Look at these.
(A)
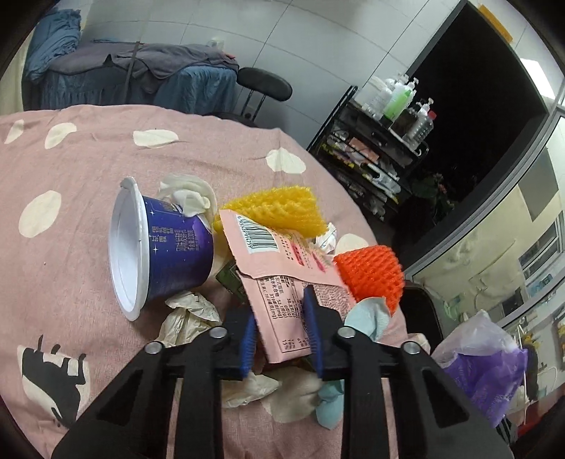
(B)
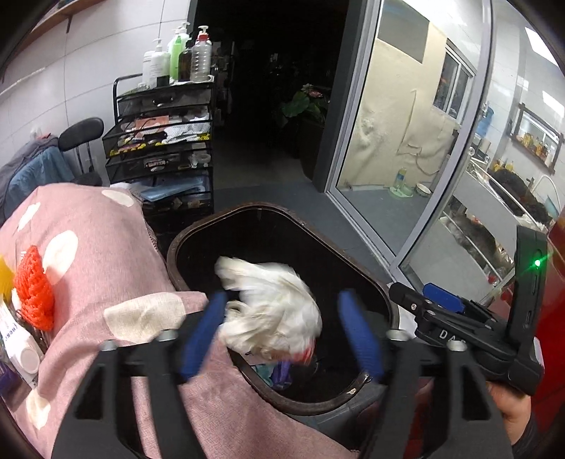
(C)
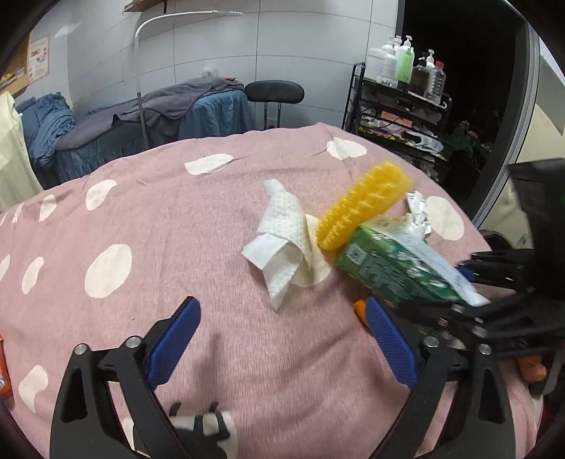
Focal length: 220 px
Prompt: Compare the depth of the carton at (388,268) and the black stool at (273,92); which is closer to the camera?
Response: The carton.

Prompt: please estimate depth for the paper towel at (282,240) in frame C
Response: 15.3 centimetres.

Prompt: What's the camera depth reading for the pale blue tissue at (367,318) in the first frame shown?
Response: 13.8 centimetres.

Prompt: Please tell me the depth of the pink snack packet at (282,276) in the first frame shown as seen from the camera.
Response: 12.3 centimetres.

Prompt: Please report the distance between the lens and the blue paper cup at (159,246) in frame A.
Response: 10.5 centimetres.

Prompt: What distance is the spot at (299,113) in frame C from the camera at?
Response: 111.4 centimetres.

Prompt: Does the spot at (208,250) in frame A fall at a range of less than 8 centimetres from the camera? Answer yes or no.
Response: No.

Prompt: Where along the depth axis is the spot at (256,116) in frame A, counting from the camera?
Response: 115.2 centimetres.

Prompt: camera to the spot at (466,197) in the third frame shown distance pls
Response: 139.8 centimetres.

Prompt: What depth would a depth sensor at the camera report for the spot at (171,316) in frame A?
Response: 12.6 centimetres.

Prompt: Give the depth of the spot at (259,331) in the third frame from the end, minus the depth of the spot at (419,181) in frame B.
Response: -187.9 centimetres.

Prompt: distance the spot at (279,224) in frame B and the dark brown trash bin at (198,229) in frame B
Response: 13.4 centimetres.

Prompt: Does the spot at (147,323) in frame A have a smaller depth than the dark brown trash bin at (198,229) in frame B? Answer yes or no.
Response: Yes.

